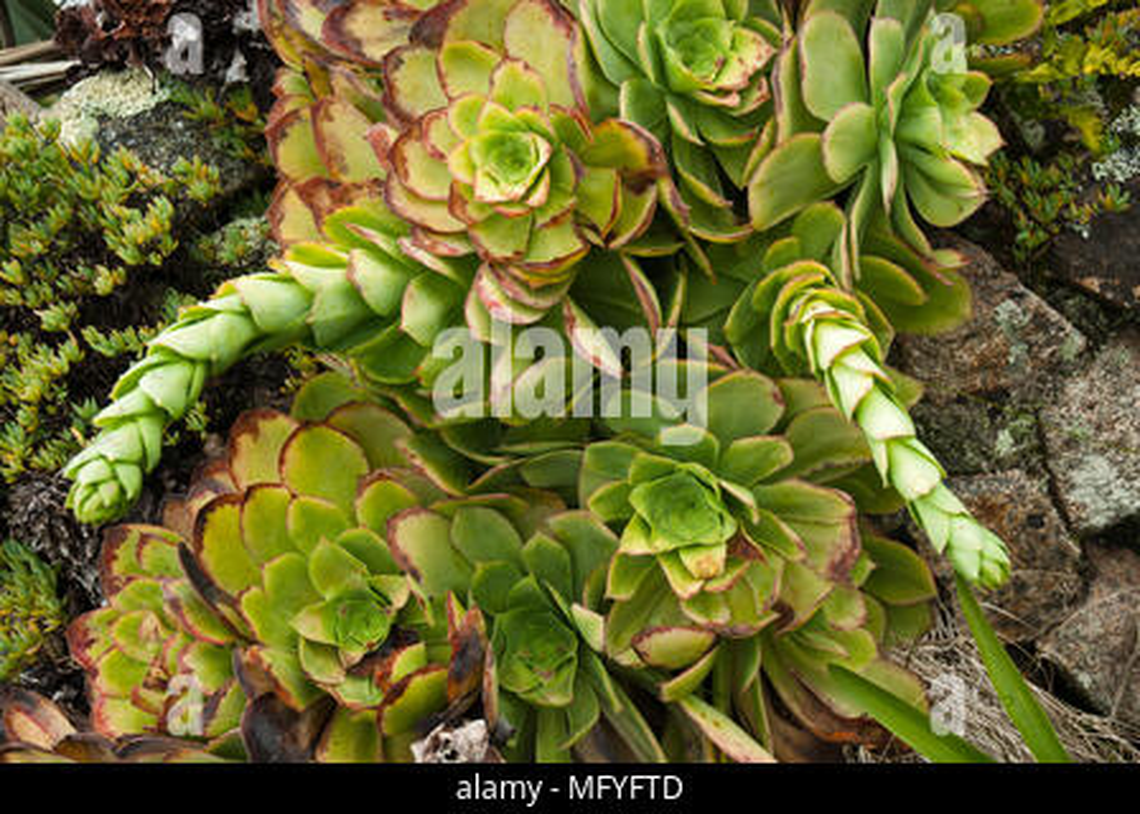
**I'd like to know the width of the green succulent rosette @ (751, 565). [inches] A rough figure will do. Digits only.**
5

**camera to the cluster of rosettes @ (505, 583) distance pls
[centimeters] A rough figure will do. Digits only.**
60

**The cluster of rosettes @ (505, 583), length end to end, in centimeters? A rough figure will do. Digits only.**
32

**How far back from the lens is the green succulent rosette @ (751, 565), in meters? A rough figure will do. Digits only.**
0.58

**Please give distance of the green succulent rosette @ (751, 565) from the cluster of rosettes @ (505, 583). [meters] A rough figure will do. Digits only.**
0.10

